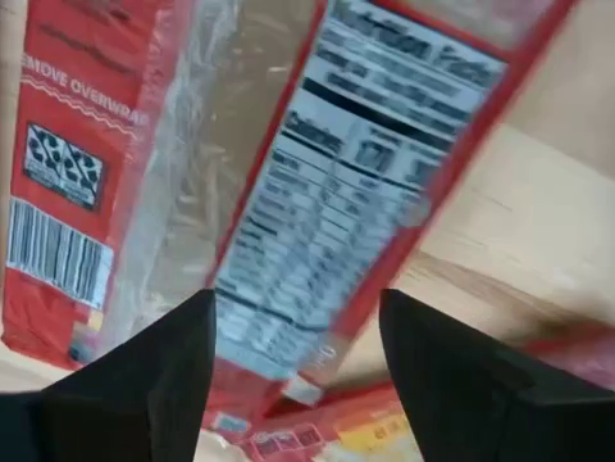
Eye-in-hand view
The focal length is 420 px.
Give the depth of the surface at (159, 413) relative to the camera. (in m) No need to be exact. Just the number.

0.06

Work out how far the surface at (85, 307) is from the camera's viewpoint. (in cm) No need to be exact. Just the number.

14

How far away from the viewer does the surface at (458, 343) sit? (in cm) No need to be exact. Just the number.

8

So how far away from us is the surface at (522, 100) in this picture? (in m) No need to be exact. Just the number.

0.13

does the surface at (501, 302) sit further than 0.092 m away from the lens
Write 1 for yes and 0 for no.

1

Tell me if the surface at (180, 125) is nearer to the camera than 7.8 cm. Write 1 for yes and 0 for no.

0

